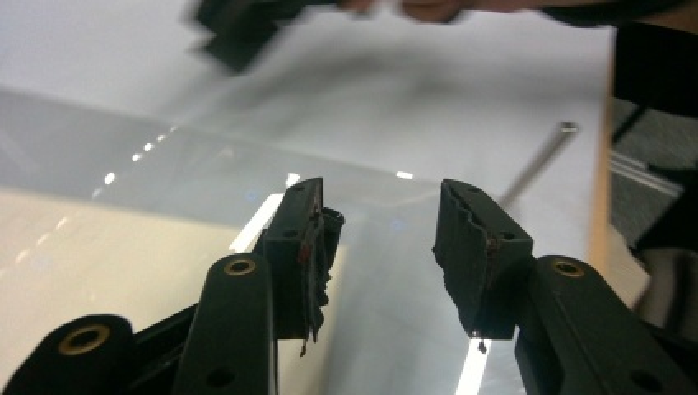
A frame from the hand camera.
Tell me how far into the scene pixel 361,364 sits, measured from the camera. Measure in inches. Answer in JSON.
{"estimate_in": 5.7}
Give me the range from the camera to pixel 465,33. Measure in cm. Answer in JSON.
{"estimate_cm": 31.6}
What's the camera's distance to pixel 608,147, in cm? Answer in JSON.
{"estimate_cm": 24.3}
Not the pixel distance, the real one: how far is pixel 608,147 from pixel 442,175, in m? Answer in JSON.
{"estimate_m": 0.129}
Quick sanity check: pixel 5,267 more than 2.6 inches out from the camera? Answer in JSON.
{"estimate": true}
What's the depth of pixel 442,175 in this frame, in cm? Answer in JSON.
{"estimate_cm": 21.2}
